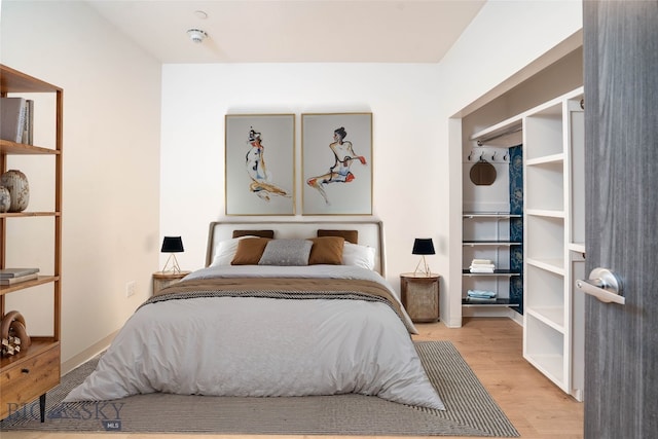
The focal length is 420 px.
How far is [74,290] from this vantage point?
3240mm

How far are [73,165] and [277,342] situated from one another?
82.8 inches

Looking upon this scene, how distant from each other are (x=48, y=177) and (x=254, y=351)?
1.86m

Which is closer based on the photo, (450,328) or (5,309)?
(5,309)

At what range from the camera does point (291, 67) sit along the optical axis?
4691 millimetres

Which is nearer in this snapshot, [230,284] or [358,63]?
[230,284]

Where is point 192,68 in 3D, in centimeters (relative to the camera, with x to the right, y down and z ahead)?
(-152, -169, 471)

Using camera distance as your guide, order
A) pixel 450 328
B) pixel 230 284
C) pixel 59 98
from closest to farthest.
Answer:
pixel 59 98, pixel 230 284, pixel 450 328

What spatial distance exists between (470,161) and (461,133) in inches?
17.8

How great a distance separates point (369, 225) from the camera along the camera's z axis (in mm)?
4645

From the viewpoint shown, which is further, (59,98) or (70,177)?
(70,177)

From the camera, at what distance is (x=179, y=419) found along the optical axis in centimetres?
231

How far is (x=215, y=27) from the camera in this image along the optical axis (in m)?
3.75

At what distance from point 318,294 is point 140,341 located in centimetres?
114

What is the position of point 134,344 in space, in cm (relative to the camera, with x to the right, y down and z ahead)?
(-118, 76, 256)

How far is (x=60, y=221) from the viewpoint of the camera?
93.0 inches

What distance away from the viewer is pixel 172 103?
472 cm

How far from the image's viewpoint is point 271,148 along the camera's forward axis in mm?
4703

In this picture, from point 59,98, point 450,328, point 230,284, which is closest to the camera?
point 59,98

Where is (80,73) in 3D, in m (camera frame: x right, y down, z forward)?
(-1.93, -1.14, 3.29)

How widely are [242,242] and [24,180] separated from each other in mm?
2110

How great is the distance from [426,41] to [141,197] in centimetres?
322

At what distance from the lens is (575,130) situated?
2.57 metres
